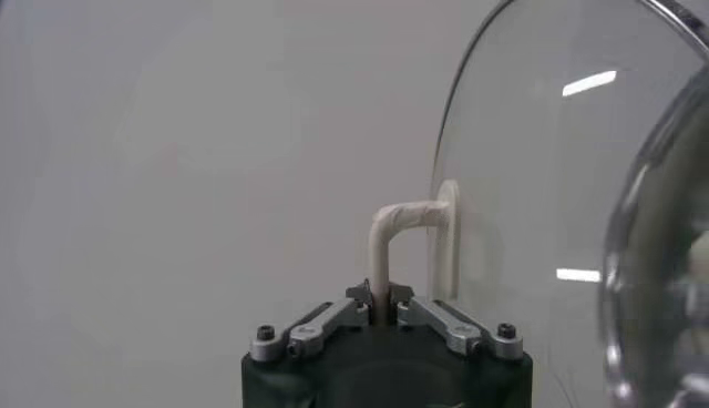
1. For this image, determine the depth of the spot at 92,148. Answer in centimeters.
68.9 cm.
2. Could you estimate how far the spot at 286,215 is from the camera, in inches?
24.3 in.
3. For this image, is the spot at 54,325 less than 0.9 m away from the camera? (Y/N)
Y.
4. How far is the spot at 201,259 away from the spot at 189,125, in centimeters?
24.7 cm.
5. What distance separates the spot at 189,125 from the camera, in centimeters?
66.8 cm.
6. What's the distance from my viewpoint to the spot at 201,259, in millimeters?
624 mm.
